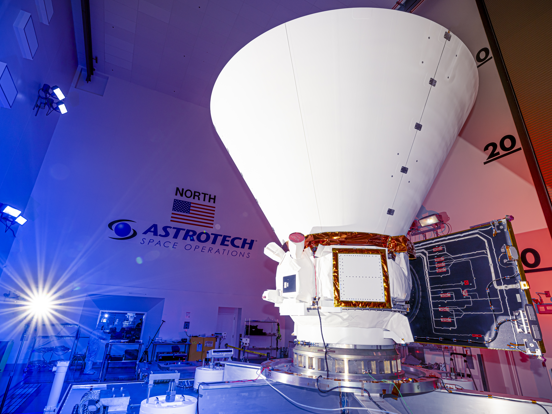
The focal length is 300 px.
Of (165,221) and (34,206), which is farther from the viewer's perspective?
(165,221)

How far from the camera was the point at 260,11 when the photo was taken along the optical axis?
743cm

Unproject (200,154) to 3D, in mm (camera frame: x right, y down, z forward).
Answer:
(-2491, -1717, 10008)

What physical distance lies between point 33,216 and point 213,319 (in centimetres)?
537

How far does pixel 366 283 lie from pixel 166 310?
7.62 metres

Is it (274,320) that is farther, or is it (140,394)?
(274,320)

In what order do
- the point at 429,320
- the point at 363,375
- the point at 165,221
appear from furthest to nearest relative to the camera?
the point at 165,221 > the point at 429,320 > the point at 363,375

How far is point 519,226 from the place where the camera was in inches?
186

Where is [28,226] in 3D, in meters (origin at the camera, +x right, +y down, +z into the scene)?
(-5.90, 0.46, 7.26)

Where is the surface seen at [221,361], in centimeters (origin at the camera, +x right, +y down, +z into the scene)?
(-74, 209, 412)

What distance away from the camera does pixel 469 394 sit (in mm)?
2109

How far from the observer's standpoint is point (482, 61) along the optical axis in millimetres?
5644

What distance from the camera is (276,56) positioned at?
246 cm

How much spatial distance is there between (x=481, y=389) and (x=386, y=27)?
18.9ft

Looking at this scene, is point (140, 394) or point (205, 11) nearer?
point (140, 394)

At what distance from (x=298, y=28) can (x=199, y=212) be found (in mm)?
7879

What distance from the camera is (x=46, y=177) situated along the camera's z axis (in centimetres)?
758

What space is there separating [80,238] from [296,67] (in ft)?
25.8

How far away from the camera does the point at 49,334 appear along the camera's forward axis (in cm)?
731

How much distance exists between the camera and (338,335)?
2334 millimetres

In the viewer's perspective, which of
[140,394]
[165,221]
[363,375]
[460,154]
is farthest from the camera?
[165,221]

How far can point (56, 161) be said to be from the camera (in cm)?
778

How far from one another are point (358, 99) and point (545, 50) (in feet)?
14.9
